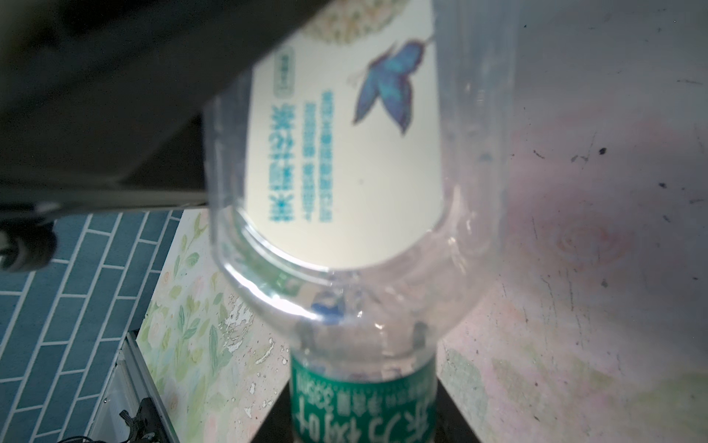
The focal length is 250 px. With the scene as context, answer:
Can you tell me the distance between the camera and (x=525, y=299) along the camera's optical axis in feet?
0.59

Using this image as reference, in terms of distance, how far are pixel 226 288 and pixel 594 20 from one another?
0.51 meters

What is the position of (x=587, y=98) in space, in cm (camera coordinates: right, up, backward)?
(17.1, 9.5, -18.8)

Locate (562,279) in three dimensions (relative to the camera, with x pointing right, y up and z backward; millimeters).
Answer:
(139, -30, -172)

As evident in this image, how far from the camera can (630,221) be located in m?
0.16

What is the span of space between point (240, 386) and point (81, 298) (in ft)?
1.47

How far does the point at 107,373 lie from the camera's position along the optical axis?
22.21 inches

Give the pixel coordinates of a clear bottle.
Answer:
[345,172]

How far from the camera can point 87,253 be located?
19.59 inches

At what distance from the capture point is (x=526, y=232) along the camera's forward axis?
0.623 ft

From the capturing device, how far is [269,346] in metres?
0.31

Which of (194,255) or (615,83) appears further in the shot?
(194,255)

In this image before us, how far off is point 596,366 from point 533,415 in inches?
1.93

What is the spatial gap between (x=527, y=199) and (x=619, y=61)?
111mm

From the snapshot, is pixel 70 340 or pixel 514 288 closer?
pixel 514 288

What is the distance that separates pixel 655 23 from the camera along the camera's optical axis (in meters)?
0.18

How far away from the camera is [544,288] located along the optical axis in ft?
0.58

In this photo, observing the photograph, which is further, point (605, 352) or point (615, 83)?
point (615, 83)
